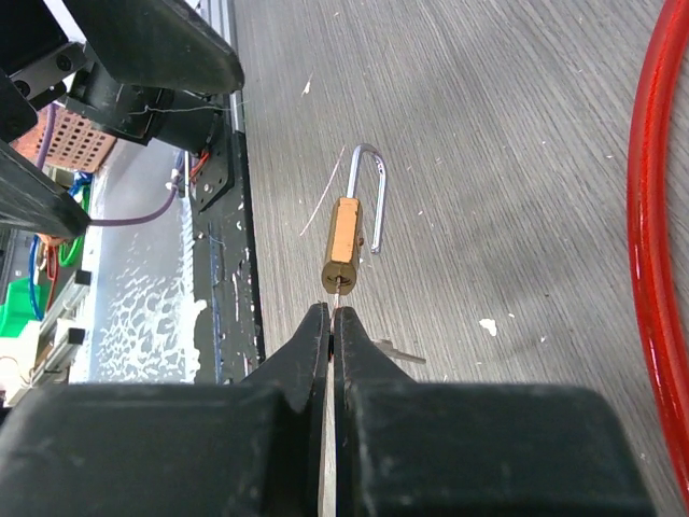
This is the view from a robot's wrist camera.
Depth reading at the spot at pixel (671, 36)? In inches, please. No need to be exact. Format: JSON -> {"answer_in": 7}
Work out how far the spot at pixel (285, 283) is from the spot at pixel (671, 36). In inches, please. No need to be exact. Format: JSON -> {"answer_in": 11}
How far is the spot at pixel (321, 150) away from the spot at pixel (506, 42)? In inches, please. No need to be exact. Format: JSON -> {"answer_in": 6}
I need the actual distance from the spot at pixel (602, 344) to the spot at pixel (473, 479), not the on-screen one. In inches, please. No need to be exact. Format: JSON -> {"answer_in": 7}
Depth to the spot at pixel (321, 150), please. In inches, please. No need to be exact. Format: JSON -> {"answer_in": 14}
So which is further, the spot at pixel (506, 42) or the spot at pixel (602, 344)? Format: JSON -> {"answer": "spot at pixel (506, 42)"}
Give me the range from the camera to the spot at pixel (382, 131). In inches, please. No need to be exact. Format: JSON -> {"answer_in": 12}
